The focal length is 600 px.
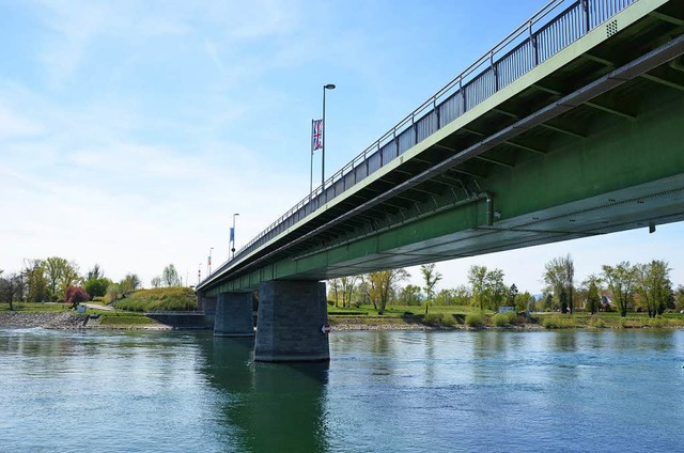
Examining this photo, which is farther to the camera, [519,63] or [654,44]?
[519,63]

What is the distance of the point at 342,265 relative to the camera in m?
38.2

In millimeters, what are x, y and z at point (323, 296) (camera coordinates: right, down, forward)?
(-1577, 5901, 50312)

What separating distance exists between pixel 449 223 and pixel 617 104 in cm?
972

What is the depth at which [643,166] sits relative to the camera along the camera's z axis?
13594 millimetres

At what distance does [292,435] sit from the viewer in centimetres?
2358

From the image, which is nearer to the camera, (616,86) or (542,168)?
(616,86)

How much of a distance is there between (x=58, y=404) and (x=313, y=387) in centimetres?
1362

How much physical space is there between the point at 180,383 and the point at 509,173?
26.1 meters

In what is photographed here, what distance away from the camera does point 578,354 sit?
183 ft

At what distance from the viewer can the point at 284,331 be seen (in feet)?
159

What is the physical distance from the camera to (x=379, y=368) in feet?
147

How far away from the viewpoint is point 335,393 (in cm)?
3278

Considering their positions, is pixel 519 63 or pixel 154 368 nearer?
pixel 519 63

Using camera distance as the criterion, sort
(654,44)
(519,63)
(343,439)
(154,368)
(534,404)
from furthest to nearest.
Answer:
1. (154,368)
2. (534,404)
3. (343,439)
4. (519,63)
5. (654,44)

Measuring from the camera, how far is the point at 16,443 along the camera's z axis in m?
21.3

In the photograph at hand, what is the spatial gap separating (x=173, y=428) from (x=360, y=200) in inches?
497

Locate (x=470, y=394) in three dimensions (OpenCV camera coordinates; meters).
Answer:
(6.99, 9.13, 32.38)

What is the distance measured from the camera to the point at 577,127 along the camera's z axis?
50.8ft

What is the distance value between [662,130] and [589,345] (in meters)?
58.9

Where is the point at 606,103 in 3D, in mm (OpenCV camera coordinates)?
(6039, -2818, 13625)

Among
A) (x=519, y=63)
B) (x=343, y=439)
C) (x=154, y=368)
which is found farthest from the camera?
(x=154, y=368)

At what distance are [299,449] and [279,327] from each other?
27109 mm
